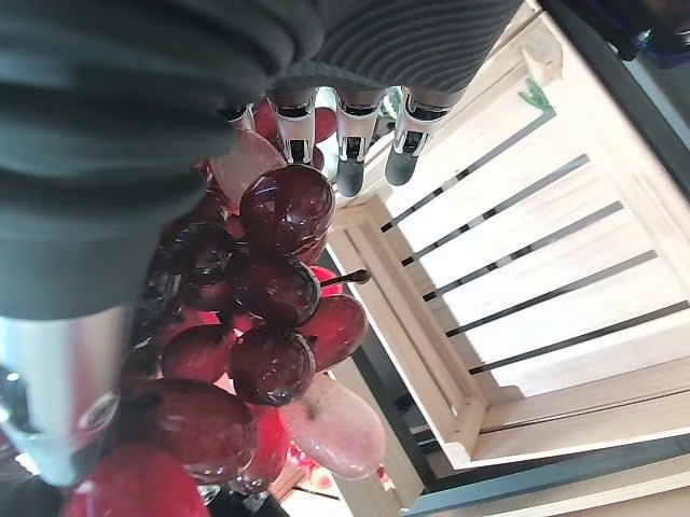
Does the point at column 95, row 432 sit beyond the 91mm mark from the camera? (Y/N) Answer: N
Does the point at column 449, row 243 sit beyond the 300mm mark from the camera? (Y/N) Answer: Y
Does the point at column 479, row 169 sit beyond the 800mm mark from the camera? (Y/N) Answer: N
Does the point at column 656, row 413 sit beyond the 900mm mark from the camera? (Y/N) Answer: N
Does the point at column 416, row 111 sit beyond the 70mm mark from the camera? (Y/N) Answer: Y
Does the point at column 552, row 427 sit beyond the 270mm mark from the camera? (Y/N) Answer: Y
